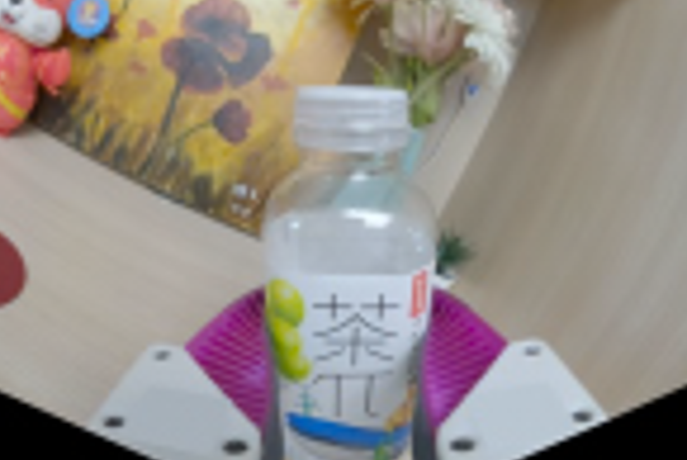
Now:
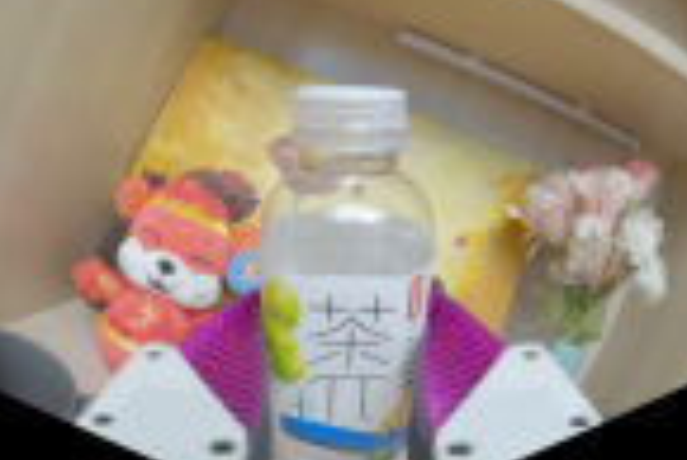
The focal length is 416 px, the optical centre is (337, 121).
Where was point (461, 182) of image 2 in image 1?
out of view
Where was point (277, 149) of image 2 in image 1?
out of view
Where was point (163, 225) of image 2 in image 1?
out of view
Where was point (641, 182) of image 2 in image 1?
out of view
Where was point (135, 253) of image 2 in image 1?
out of view
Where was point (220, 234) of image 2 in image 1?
out of view
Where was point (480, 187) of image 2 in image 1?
out of view
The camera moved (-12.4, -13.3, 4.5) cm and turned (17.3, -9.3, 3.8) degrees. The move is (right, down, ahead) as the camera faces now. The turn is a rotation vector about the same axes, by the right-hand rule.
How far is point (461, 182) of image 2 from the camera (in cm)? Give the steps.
Match in image 1: out of view, so can't triangulate
Depth ≈ 48.9 cm
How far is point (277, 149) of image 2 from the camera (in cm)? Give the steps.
Match in image 1: out of view, so can't triangulate
Depth ≈ 49.4 cm
